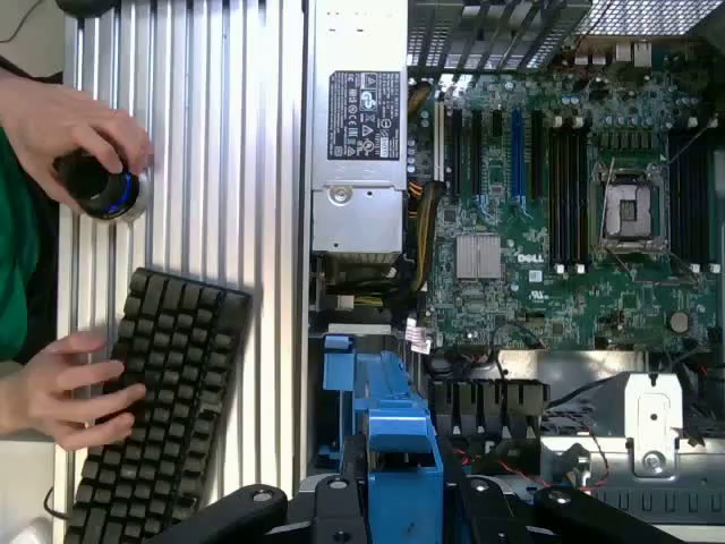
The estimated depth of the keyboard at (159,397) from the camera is 436 mm.
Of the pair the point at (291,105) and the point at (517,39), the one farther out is the point at (291,105).
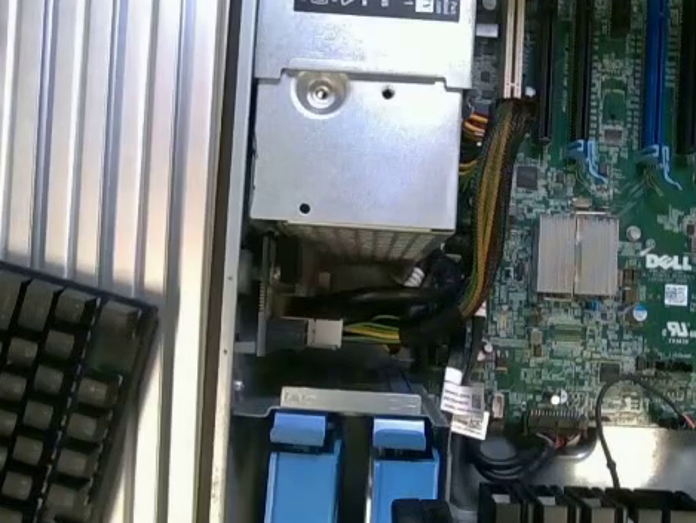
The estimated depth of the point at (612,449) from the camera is 316 mm.
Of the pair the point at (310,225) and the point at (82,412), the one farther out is the point at (82,412).
